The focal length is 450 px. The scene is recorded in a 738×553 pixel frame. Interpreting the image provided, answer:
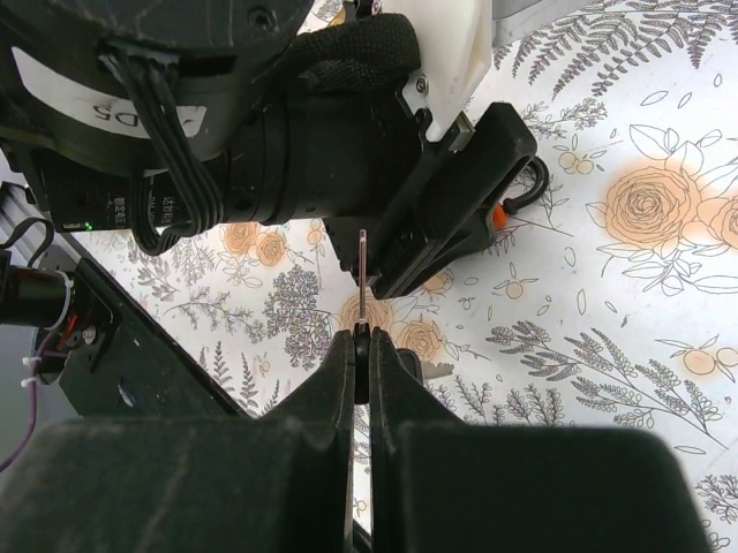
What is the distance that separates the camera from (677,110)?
0.223 meters

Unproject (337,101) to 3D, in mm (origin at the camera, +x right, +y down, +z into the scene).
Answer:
(-11, -60, 151)

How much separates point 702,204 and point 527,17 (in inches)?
5.99

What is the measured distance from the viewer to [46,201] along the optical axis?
0.126m

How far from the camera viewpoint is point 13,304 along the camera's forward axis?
0.442 meters

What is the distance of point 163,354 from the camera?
404 millimetres

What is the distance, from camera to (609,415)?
215 millimetres

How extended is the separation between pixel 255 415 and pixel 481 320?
0.182 metres

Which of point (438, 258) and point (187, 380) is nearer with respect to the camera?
point (438, 258)

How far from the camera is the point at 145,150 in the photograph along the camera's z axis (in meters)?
0.104

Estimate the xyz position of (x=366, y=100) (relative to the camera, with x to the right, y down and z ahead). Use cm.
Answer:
(-0.1, -6.3, 15.7)

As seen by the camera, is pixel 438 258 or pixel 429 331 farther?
pixel 429 331

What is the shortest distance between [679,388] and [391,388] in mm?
176

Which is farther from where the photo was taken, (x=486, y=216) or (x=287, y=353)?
(x=287, y=353)

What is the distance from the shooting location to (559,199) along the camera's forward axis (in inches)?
9.67

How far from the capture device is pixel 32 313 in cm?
45.8

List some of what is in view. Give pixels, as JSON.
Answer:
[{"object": "key", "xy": [362, 288]}]

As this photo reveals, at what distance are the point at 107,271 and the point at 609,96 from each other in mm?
481
